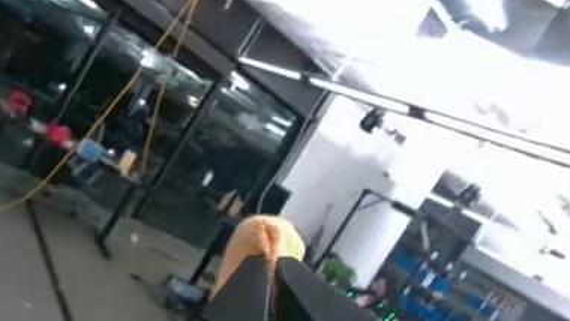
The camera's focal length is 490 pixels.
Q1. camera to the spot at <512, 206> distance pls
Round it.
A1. 167in

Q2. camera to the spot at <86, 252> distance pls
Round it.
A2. 156in

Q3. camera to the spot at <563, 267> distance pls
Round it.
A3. 154in

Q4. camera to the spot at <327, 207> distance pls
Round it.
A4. 186in

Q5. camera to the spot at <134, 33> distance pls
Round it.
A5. 172in

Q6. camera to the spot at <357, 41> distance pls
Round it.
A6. 174in

